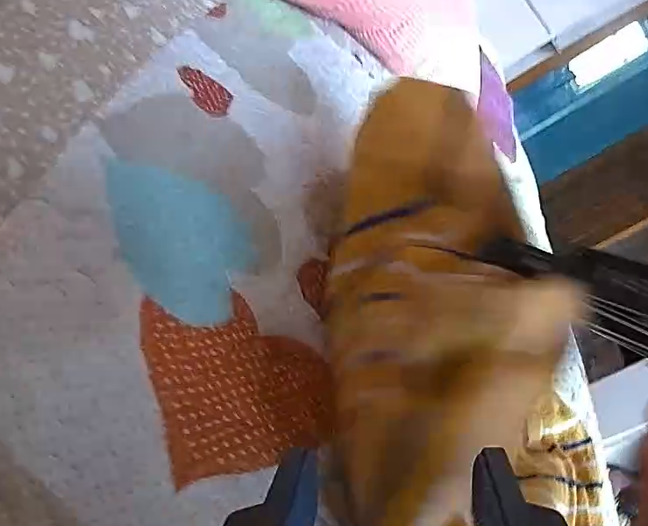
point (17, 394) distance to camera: 16.1 cm
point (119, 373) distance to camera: 19.8 cm
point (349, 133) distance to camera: 47.6 cm
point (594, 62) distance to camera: 277.4 cm
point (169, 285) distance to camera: 24.3 cm
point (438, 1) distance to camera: 60.0 cm
